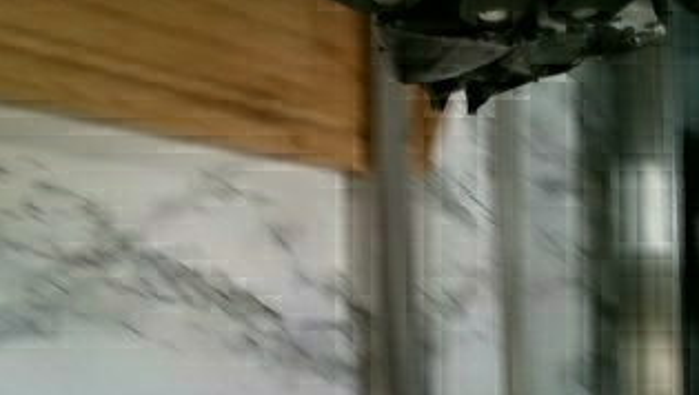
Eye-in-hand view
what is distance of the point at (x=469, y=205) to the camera 37.6 cm or so.
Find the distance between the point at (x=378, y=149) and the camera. The point at (x=378, y=149) sits about 30.8 cm away.
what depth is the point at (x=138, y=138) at About 27.1 cm from the camera.
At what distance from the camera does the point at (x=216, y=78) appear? Close to 27.3 cm.
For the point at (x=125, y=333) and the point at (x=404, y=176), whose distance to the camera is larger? Looks like the point at (x=404, y=176).
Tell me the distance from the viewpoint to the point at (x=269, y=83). Maybe 28.7 cm.
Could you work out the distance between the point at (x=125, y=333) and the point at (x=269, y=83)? My estimate is 11.7 cm.
